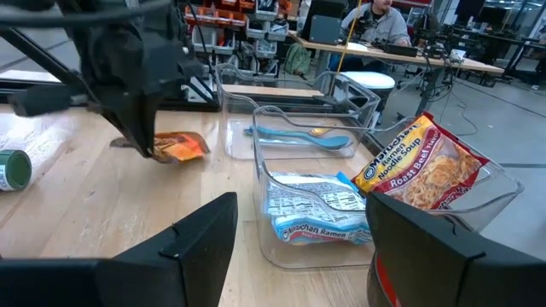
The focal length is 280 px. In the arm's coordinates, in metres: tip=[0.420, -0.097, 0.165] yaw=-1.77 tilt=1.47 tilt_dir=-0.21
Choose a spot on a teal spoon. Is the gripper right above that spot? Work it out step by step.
Teal spoon: at (334, 143)
Going straight down, the gripper lands: below the picture
Offset right in the picture ~ 0.112 m
Offset up in the picture ~ 0.350 m
Picture right, in the arm's axes = (cos(yaw), sin(yaw)) = (cos(-1.77), sin(-1.77)) = (-0.198, -0.980)
Picture up, in the arm's axes = (-sin(yaw), cos(yaw)) = (0.980, -0.198)
Move = offset right * picture right + offset up * picture up = 0.112 * (-0.198, -0.980) + 0.350 * (0.980, -0.198) = (0.321, -0.179) m
New position = tip + move = (0.420, -0.097) + (0.321, -0.179) = (0.741, -0.276) m
Distance to move = sqrt(0.321**2 + (-0.179)**2) = 0.368 m
Lined up (within 0.02 m)? 0.368 >= 0.02, so no
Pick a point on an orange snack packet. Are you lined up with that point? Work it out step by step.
Orange snack packet: at (423, 170)
Going straight down, the gripper lands: below the picture
Offset right in the picture ~ 0.177 m
Offset up in the picture ~ 0.192 m
Picture right, in the arm's axes = (cos(yaw), sin(yaw)) = (cos(-1.77), sin(-1.77)) = (-0.198, -0.980)
Picture up, in the arm's axes = (-sin(yaw), cos(yaw)) = (0.980, -0.198)
Move = offset right * picture right + offset up * picture up = 0.177 * (-0.198, -0.980) + 0.192 * (0.980, -0.198) = (0.153, -0.211) m
New position = tip + move = (0.420, -0.097) + (0.153, -0.211) = (0.573, -0.308) m
Distance to move = sqrt(0.153**2 + (-0.211)**2) = 0.261 m
Lined up (within 0.02 m)? 0.261 >= 0.02, so no
